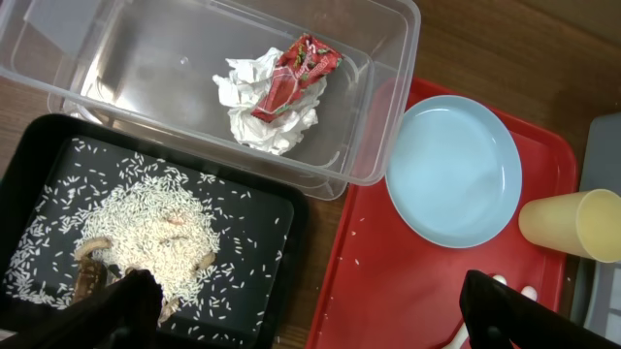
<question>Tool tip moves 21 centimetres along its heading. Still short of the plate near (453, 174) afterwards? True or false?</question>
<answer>true</answer>
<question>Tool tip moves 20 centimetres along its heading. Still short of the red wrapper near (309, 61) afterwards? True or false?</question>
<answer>true</answer>
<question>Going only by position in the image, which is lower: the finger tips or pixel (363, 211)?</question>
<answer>the finger tips</answer>
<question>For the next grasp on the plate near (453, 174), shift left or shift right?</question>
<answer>right</answer>
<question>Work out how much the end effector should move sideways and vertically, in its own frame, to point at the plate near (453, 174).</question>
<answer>right by 18.0 centimetres / down by 10.1 centimetres</answer>
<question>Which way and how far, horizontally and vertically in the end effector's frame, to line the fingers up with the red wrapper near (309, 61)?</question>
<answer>left by 0.2 centimetres / up by 3.2 centimetres</answer>
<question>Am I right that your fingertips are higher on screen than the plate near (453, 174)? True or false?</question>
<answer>false</answer>
